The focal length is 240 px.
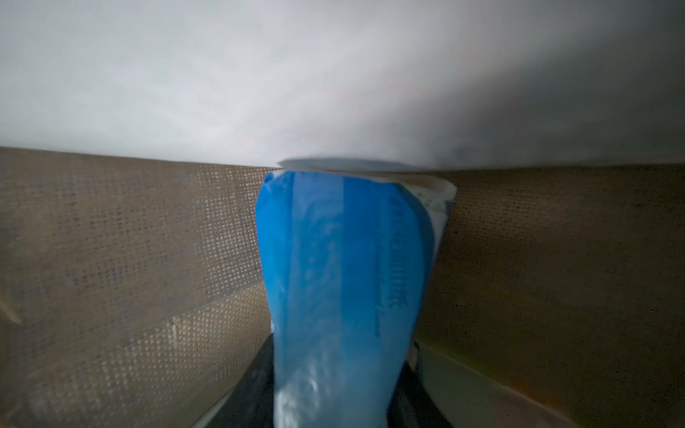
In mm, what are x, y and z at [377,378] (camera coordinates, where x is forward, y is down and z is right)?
(59, 39, 11)

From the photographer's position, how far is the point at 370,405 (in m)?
0.058

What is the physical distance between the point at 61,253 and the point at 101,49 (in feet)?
0.261

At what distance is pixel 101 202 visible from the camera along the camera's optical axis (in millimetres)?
90

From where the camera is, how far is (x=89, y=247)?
90 mm

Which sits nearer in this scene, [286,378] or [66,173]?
[286,378]

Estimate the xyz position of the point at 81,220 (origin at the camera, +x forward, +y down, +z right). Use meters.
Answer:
(0.087, 0.003, -0.091)

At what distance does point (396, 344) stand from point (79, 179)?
11.6cm

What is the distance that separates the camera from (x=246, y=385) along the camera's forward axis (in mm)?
67

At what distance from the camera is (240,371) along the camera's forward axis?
0.503ft

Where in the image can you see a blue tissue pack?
[344, 277]

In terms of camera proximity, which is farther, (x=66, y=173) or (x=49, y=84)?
(x=66, y=173)

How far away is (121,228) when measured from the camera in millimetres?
96

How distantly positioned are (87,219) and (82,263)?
1.6 cm

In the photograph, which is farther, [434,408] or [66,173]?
[66,173]

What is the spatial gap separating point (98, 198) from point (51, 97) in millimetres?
50

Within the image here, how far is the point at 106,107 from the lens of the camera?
0.177 feet

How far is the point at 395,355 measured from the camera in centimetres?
6.0

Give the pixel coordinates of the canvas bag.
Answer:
(129,259)
